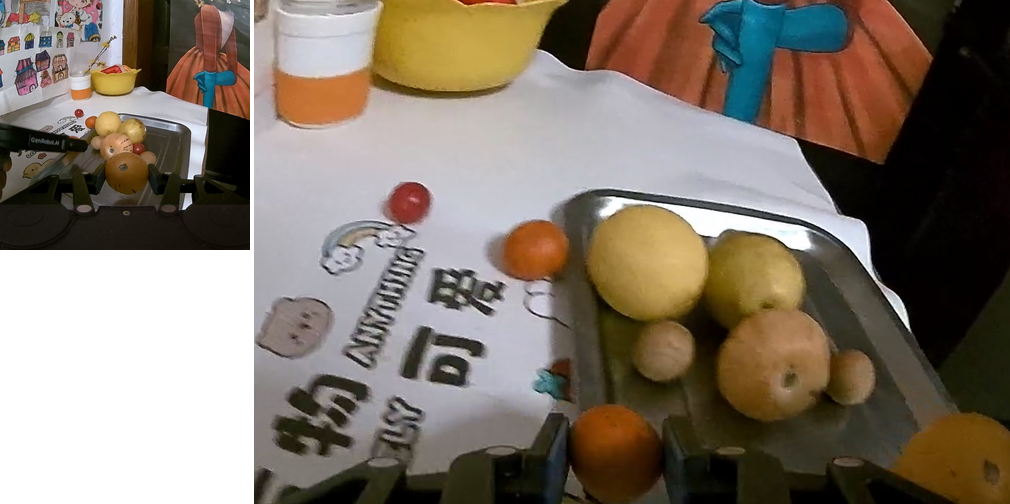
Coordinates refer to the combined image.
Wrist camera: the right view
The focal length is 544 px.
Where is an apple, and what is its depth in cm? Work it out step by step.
Pixel: (773, 365)
Edge pixels: (774, 309), (774, 423)
Apparent size = 423 - 309 = 114 px
Physical size ≈ 4.8 cm
Distance = focal length × physical size / apparent size = 544 × 4.8 / 114 = 22.9 cm
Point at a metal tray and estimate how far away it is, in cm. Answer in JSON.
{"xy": [850, 303], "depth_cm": 32.7}
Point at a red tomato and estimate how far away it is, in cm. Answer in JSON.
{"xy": [408, 200], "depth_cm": 27.7}
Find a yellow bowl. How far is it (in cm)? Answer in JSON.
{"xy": [464, 40], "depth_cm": 38.7}
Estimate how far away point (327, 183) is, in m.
0.300
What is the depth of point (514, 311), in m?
0.253
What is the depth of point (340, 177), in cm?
30.9
